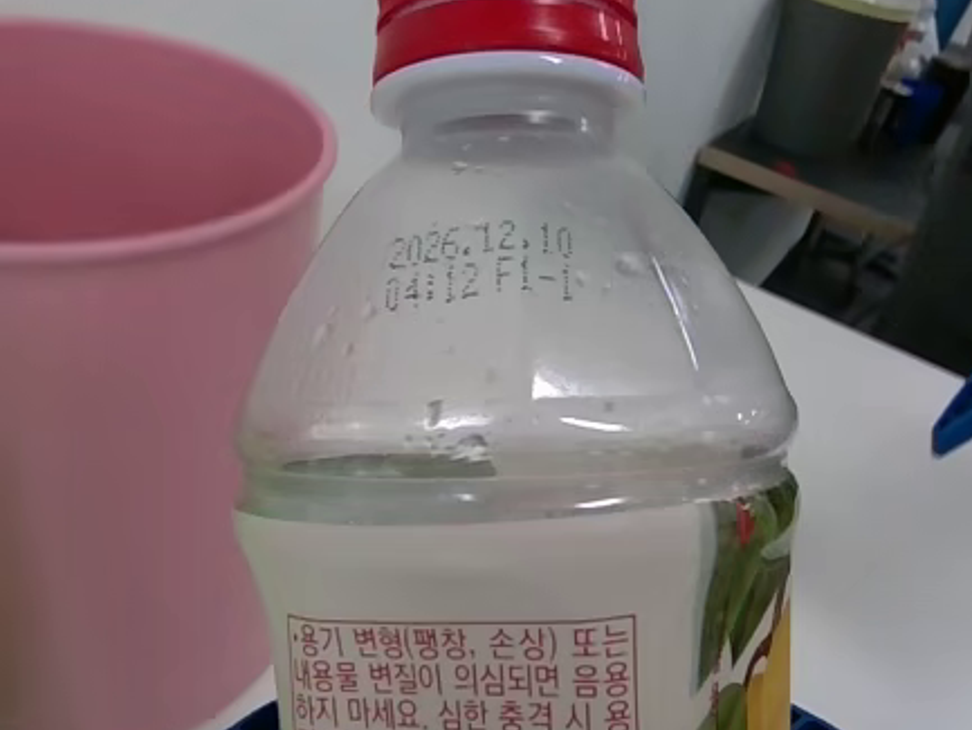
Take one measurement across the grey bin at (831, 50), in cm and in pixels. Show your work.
Physical span ≈ 16.6 cm
Edge pixels: (772, 53), (880, 77)
Apparent span = √((880 − 772)² + (77 − 53)²) = 111 px
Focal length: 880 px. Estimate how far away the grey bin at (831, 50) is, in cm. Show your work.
Distance = focal length × physical span / apparent span = 880 × 16.6 / 111 = 131.6 cm
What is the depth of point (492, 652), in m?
0.089
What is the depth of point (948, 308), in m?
0.931
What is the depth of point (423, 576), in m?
0.088
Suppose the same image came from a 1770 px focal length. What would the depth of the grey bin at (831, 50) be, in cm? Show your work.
Distance = focal length × physical span / apparent span = 1770 × 16.6 / 111 = 264.7 cm
